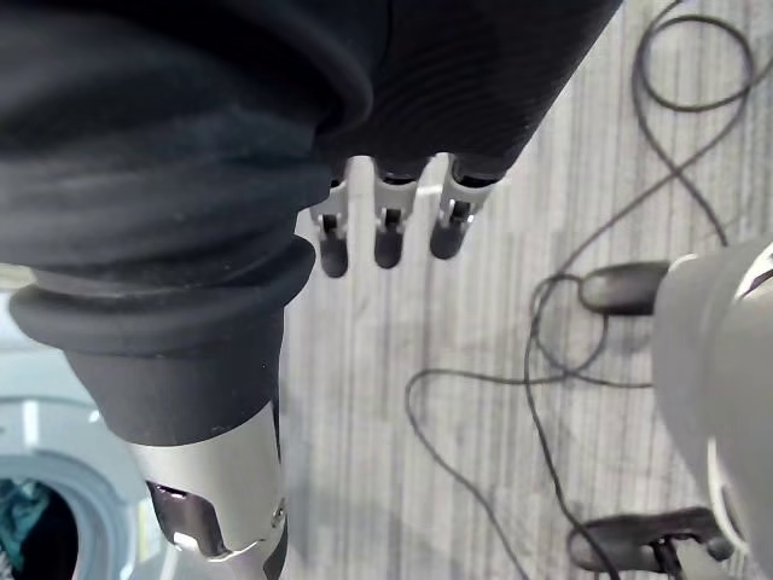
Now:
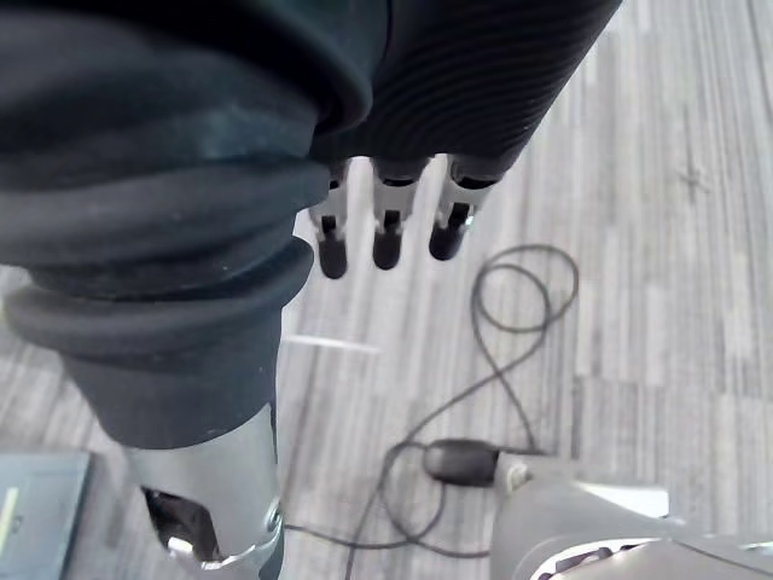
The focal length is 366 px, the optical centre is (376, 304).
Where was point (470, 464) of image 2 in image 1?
[641, 289]
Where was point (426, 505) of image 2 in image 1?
[586, 340]
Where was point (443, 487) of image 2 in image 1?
[605, 319]
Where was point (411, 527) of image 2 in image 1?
[569, 363]
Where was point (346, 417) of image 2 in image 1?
[478, 263]
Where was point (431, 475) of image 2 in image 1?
[590, 308]
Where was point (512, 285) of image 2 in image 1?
[692, 44]
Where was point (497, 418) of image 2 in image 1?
[676, 229]
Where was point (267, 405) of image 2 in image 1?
on the gripper
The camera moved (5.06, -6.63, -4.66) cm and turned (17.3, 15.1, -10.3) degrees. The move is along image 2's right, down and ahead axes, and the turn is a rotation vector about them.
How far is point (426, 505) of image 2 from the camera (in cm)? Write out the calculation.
In image 1: (586, 340)
Lens distortion: small
With the camera's turn undone = (586, 340) rotated by (-17.3, -15.1, 10.3) degrees = (466, 477)
Disparity in x = 466 − 426 = 40 px
Pixels from centre = 466 − 376 = 90 px
Depth = (focal length × move right − pixels from centre × move ahead) ÷ disparity = (366 × 5.06 − 90 × (-4.66)) ÷ 40 = (1851.96 − (-419.4)) ÷ 40 = 2271.36 ÷ 40 = 56.8 cm
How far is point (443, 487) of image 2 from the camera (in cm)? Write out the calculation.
In image 1: (605, 319)
Lens distortion: small
With the camera's turn undone = (605, 319) rotated by (-17.3, -15.1, 10.3) degrees = (483, 458)
Disparity in x = 483 − 443 = 40 px
Pixels from centre = 483 − 376 = 107 px
Depth = (focal length × move right − pixels from centre × move ahead) ÷ disparity = (366 × 5.06 − 107 × (-4.66)) ÷ 40 = (1851.96 − (-498.62)) ÷ 40 = 2350.58 ÷ 40 = 58.8 cm
